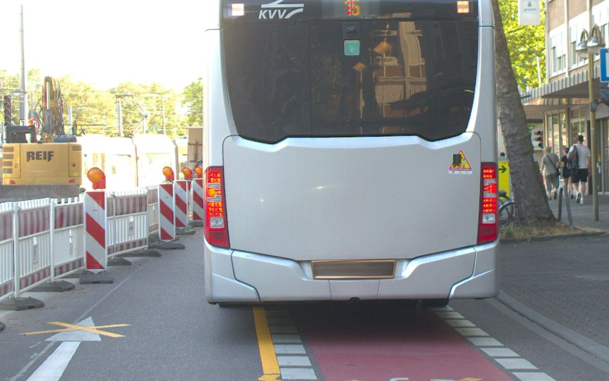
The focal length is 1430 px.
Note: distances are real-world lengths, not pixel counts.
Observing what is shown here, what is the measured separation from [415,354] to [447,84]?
2.21m

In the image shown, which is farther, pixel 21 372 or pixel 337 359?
pixel 337 359

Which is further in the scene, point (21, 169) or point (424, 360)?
point (21, 169)

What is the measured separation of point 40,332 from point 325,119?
3.37 meters

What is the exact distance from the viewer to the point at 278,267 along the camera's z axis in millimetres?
11582

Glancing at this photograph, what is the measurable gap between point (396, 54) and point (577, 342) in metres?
3.12

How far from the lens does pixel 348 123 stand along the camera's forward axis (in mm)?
11577

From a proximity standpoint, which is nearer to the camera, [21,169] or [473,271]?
[473,271]

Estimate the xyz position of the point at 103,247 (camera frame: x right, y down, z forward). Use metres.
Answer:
(-2.62, 0.74, 18.61)

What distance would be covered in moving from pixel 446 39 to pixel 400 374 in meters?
2.76

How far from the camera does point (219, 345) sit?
11978 mm

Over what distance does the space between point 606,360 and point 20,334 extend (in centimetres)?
510

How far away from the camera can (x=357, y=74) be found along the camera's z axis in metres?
11.6

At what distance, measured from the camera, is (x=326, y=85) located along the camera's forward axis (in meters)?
11.6

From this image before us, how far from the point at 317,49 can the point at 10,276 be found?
4.50 m

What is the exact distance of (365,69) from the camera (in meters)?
11.5

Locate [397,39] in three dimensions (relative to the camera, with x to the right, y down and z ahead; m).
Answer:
(0.75, -1.21, 11.58)

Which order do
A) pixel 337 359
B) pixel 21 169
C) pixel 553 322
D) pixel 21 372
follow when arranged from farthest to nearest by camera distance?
pixel 21 169
pixel 553 322
pixel 337 359
pixel 21 372

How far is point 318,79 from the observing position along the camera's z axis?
454 inches

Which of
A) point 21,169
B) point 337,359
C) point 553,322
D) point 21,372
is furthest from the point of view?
point 21,169

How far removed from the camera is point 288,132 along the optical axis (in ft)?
38.1

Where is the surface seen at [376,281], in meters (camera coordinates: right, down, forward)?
(0.57, 0.72, 11.44)

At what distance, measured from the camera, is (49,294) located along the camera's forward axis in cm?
1676
